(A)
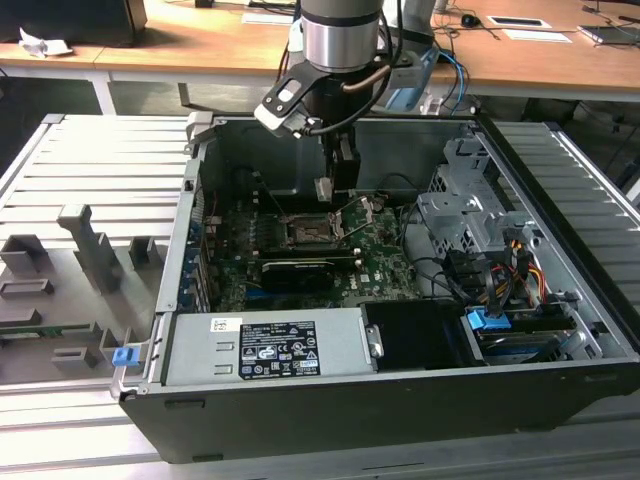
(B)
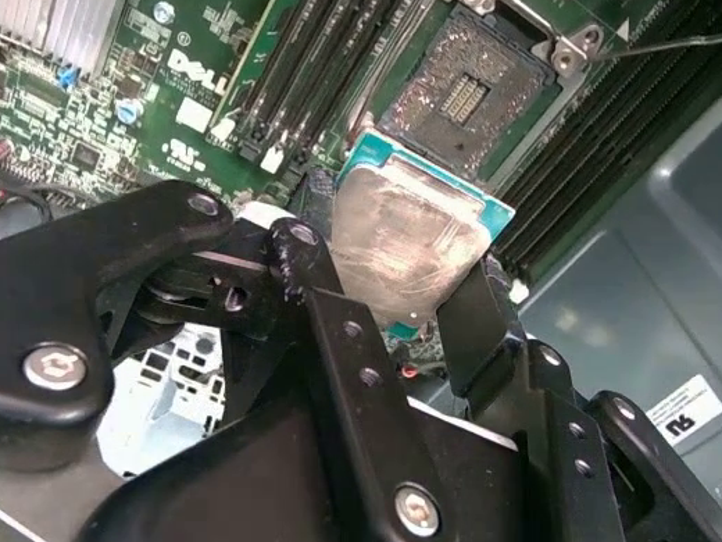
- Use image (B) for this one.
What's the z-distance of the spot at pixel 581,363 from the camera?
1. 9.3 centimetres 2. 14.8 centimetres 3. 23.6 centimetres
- 3
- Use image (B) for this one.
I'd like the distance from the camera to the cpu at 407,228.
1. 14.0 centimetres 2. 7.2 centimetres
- 1
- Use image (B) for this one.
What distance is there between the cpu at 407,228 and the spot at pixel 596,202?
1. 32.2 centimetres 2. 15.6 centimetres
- 2
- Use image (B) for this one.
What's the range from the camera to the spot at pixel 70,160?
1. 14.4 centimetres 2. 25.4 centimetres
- 2
